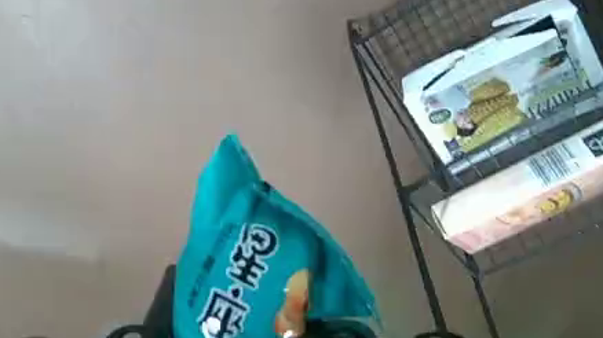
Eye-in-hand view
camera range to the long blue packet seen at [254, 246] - 12 centimeters
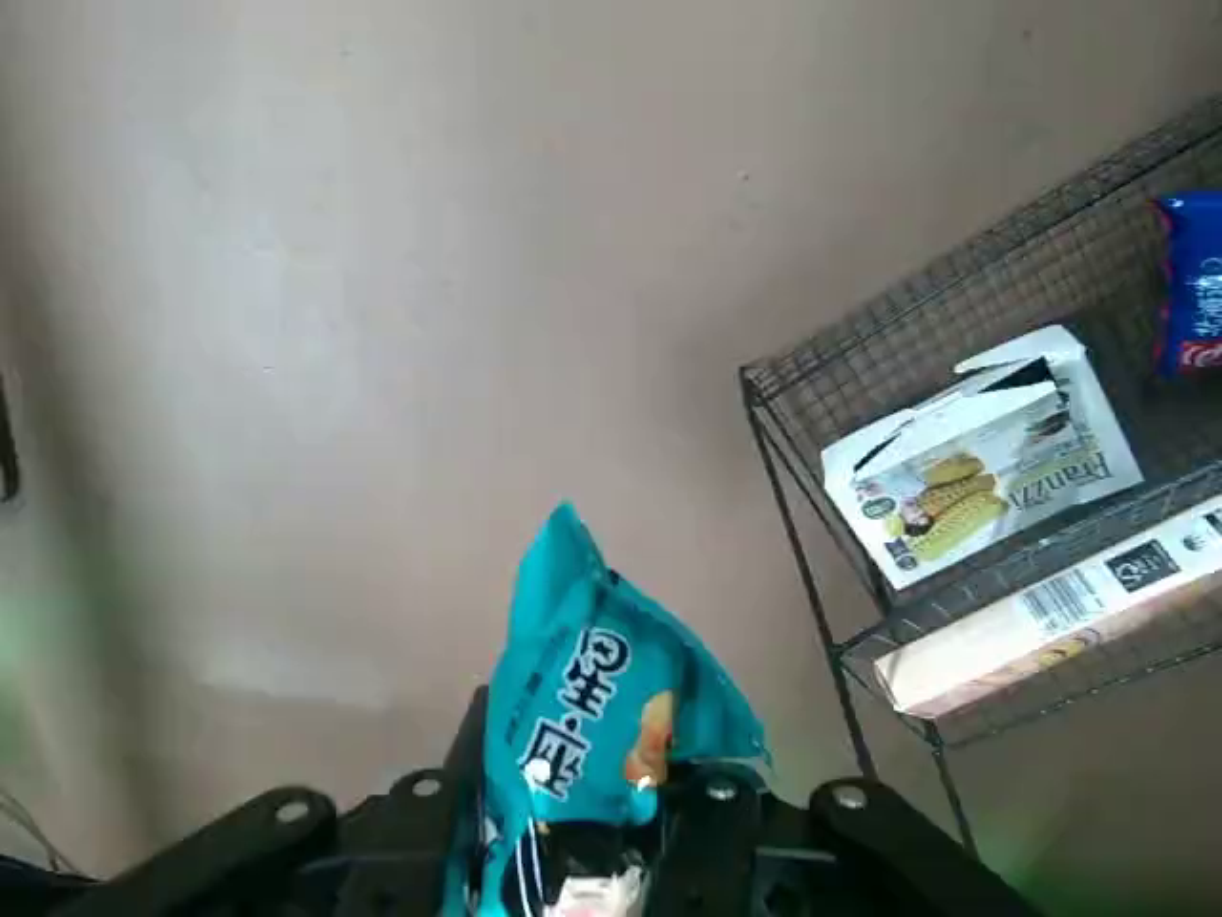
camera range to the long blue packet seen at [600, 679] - 11 centimeters
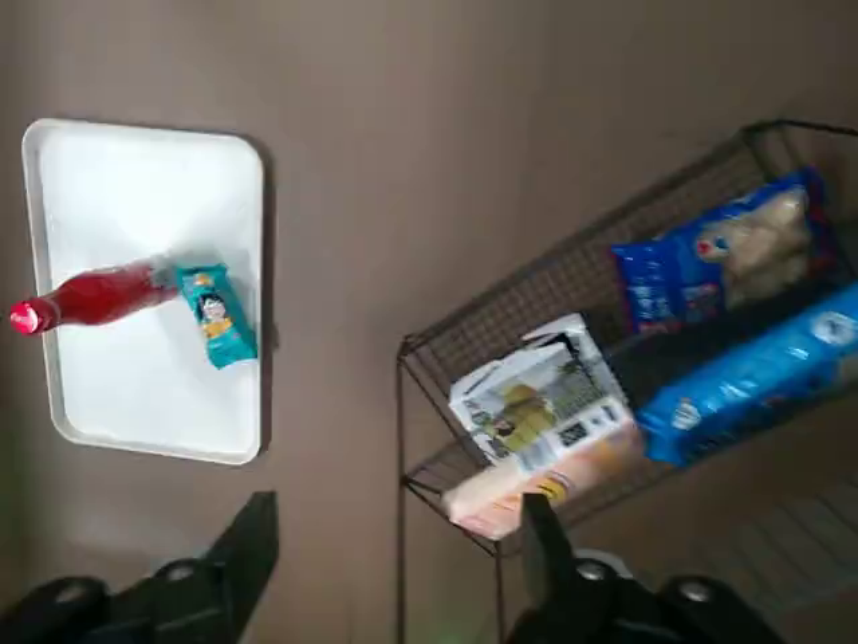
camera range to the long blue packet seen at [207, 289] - 55 centimeters
